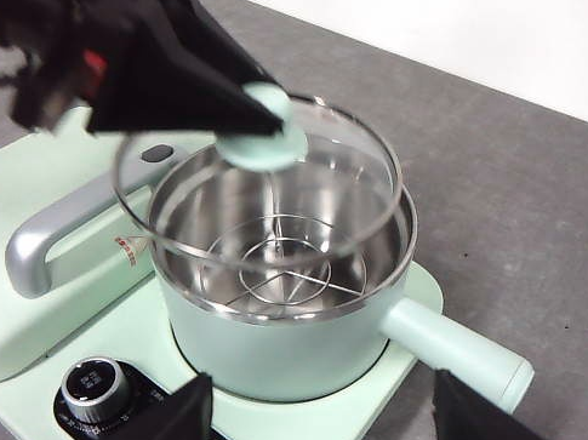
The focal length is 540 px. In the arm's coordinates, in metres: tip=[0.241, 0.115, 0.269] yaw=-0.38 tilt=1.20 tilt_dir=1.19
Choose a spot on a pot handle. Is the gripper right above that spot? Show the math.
Pot handle: at (440, 342)
Where the gripper would land: below the image
Error right in the image ~ 0.064 m
Error up in the image ~ 0.115 m
Image right, in the arm's axes = (cos(yaw), sin(yaw)) = (cos(-0.38), sin(-0.38)) = (0.929, -0.371)
Image up, in the arm's axes = (-sin(yaw), cos(yaw)) = (0.371, 0.929)
Move = error right * image right + error up * image up = 0.064 * (0.929, -0.371) + 0.115 * (0.371, 0.929) = (0.102, 0.083) m
New position = tip + move = (0.241, 0.115) + (0.102, 0.083) = (0.343, 0.198) m
Distance to move = sqrt(0.102**2 + 0.083**2) = 0.132 m
Lined up (within 0.02 m)? 0.132 >= 0.02, so no
